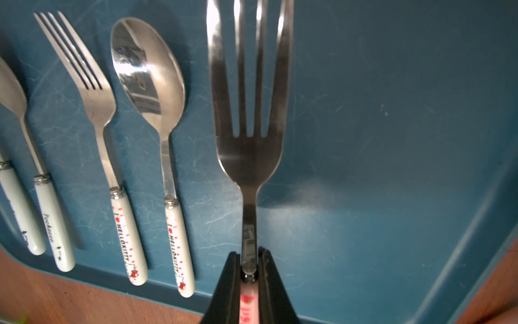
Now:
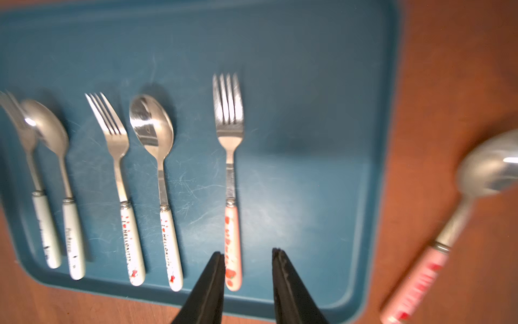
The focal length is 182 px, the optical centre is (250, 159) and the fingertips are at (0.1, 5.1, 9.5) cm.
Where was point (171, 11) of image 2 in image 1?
out of view
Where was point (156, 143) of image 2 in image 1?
[158, 108]
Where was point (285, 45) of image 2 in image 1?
out of view
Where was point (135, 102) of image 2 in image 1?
[117, 29]
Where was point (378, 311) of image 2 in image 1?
out of view
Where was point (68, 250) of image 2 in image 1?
[50, 239]
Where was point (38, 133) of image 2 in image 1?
out of view
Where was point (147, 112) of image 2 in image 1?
[139, 49]
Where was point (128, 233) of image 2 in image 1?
[122, 228]
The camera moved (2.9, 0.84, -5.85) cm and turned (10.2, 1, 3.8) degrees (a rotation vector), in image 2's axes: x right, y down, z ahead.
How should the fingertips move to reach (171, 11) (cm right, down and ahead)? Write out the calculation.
Same point in image 1: out of view, so can't triangulate
Estimated depth ~ 14.8 cm
Right of the camera ~ -6.4 cm
Down from the camera ~ -11.2 cm
From the fingertips = (right, down, depth) - fingertips = (-6.4, -11.2, 14.8) - (0.1, 5.1, 9.5) = (-6.5, -16.3, 5.3) cm
Between the fingers? no
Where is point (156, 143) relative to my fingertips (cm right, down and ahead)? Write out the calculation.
Same point in image 1: (158, 108)
Lens distortion: small
Without the rotation = (158, 108) rotated by (-10.2, -1, -3.8) degrees = (155, 147)
Parallax in y = 147 - 143 = 4 px, too small to triangulate
Estimated depth ~ 15.9 cm
Right of the camera = (x - centre x) * depth / focal length = (156 - 250) * 15.9 / 182 = -8.2 cm
Down from the camera = (y - centre y) * depth / focal length = (143 - 159) * 15.9 / 182 = -1.4 cm
From the fingertips = (right, down, depth) - fingertips = (-8.2, -1.4, 15.9) - (0.1, 5.1, 9.5) = (-8.3, -6.5, 6.4) cm
Between the fingers? no
